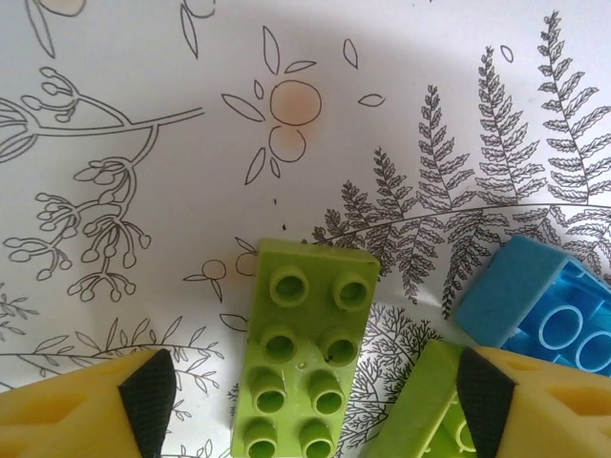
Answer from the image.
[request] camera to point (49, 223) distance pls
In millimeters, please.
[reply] The depth is 89 mm.
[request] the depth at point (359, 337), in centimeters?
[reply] About 10.0 cm.
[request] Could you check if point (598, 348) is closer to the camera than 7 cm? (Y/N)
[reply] N
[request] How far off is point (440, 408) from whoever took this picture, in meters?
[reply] Roughly 0.104 m from the viewpoint.
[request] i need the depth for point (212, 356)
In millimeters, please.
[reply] Around 106 mm.
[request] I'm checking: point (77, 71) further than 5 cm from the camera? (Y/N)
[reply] Y
